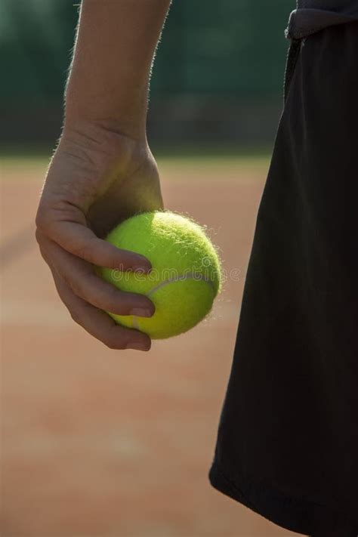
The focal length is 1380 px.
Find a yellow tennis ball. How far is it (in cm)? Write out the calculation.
Location: (170, 271)
Edges: (153, 212), (180, 333)
Size in the image = √((180 − 153)² + (333 − 212)²) = 124 px
Physical size ≈ 6.5 cm
Depth = focal length × physical size ÷ size in the image = 1380 × 6.5 ÷ 124 = 72.3 cm
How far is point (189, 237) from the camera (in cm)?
74.3
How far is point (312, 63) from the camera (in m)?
0.604
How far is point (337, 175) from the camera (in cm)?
58.8
